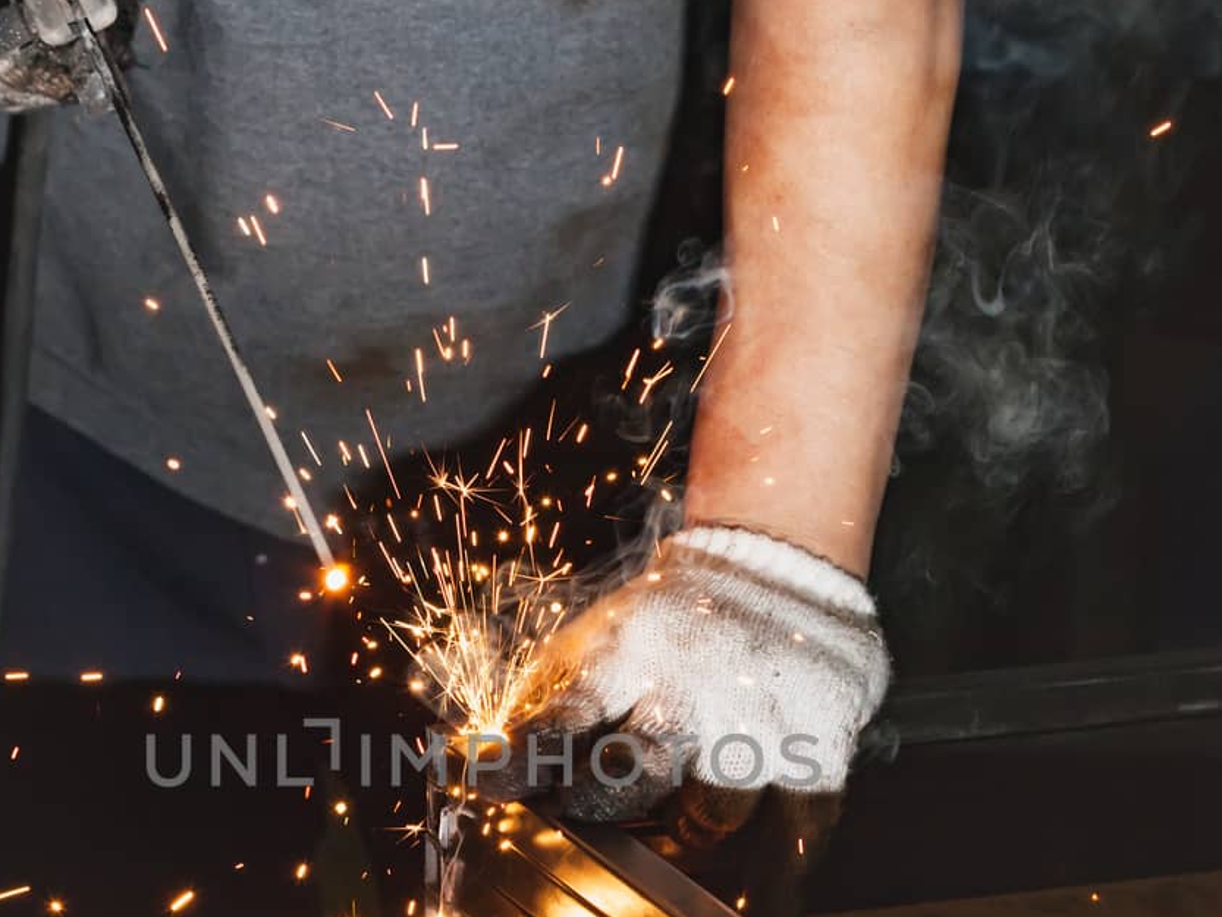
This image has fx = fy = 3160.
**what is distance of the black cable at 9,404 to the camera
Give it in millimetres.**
~1413 mm

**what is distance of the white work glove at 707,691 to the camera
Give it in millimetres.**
~1267 mm

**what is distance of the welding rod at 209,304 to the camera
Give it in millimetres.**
~1349 mm

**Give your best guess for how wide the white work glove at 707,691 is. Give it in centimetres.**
~13.2 cm

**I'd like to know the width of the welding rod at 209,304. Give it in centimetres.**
~0.5 cm

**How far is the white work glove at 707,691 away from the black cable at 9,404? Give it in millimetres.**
~359 mm

